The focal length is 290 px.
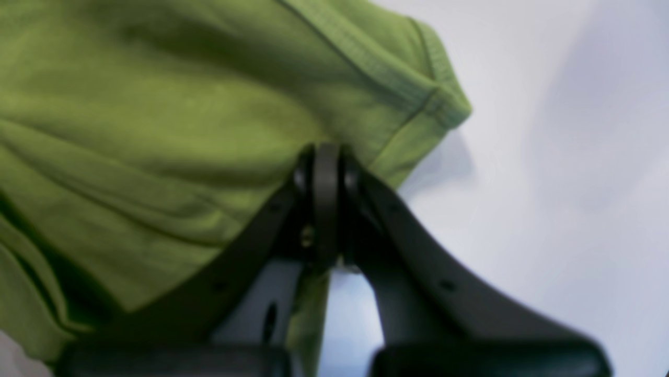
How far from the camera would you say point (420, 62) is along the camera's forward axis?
10.8cm

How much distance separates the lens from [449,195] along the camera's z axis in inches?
4.71

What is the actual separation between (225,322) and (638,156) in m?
0.17

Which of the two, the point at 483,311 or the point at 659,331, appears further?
the point at 659,331

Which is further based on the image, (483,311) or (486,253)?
(486,253)

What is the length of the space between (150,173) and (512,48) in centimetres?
15.4

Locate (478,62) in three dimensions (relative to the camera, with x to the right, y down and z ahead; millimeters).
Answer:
(57, -51, 115)

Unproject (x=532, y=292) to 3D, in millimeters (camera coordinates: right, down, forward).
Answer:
(88, 46, 127)

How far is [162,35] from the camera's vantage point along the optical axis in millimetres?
109

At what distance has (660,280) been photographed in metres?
0.13

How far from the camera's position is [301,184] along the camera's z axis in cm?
9.3

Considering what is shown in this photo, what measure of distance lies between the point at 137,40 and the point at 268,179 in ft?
0.24

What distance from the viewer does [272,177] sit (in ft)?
0.38

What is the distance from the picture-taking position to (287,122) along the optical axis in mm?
118

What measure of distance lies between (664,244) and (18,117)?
0.28m

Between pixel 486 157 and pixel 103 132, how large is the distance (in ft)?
0.51

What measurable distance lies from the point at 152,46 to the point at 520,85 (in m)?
0.15

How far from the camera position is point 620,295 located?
129mm

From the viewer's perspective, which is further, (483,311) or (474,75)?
(474,75)

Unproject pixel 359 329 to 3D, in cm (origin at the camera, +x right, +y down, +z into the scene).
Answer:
(1.1, 6.3, 12.9)

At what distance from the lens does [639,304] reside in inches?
5.14
